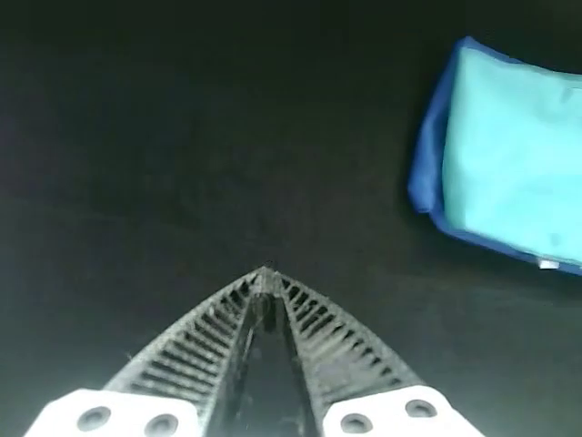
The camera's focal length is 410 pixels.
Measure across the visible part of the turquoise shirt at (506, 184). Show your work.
Actual size ≈ 15.3 cm
Endpoints: (485, 247), (545, 69)
Size in the image = √((545 - 485)² + (247 - 69)²) = 188 px
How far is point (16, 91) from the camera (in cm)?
36.2
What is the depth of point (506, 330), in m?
0.31
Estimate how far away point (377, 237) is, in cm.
33.0
